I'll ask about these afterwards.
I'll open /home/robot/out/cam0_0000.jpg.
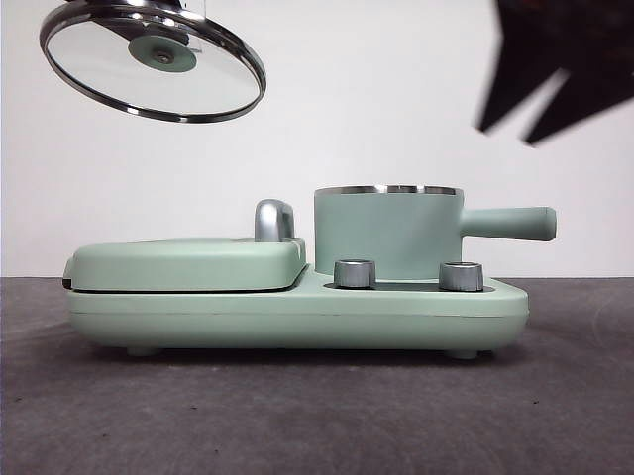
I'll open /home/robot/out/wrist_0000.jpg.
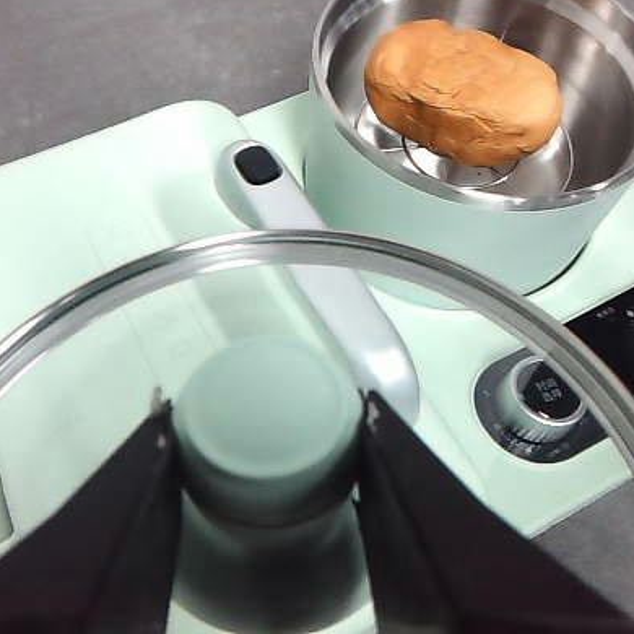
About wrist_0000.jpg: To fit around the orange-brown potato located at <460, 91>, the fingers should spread 6 cm.
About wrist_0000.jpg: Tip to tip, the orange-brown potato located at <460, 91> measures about 9 cm.
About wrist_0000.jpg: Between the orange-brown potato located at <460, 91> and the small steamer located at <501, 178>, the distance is 6 cm.
